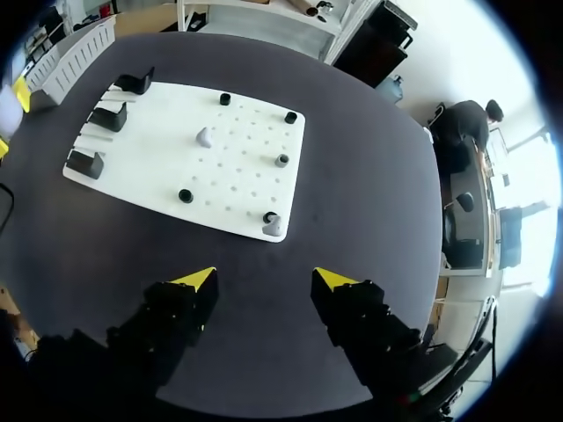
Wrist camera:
**As seen in the photo, which lies farther from the camera: point (168, 192) or point (306, 207)?**
point (306, 207)

**So how far away from us is point (356, 138) in this picture? (Unit: m)**
around 0.239 meters

**Let me know the depth of point (284, 178). (Unit: m)**
around 0.190 meters

**Which is closer: point (183, 120), point (180, 336)?**
point (180, 336)

**So how far is point (306, 207) from point (411, 319)? (Unit: m)**
around 0.291 meters

**For this image, determine the depth of point (411, 319). (Unit: m)**
around 0.209 meters

**Roughly how far is point (168, 192) from point (183, 120) in the actual scene? (Unit: m)**
around 0.085 meters

